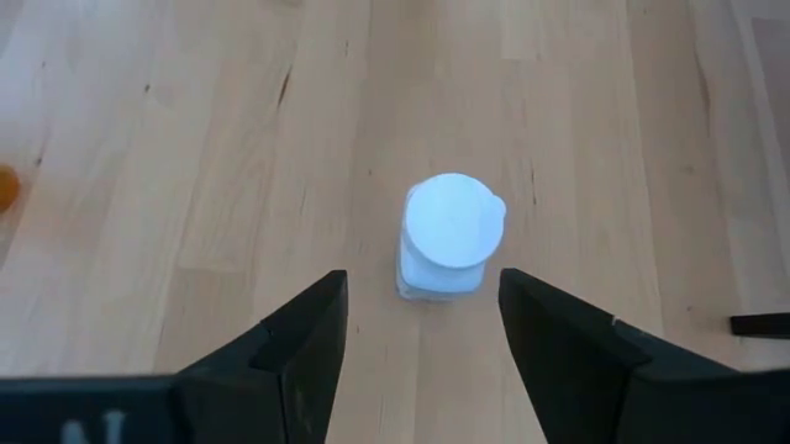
the white bottle depth along approach from the gripper tips: 0.05 m
the white bottle left or right of hand: right
